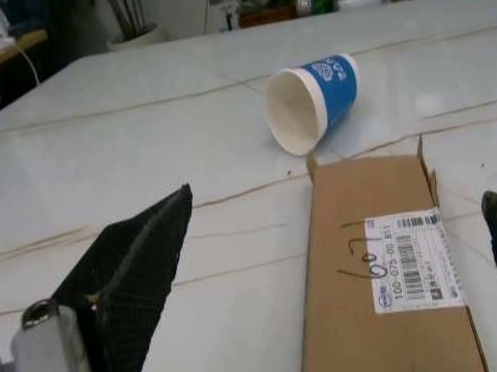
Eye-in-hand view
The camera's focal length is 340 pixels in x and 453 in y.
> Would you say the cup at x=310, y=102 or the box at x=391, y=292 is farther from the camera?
cup
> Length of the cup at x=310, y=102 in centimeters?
12
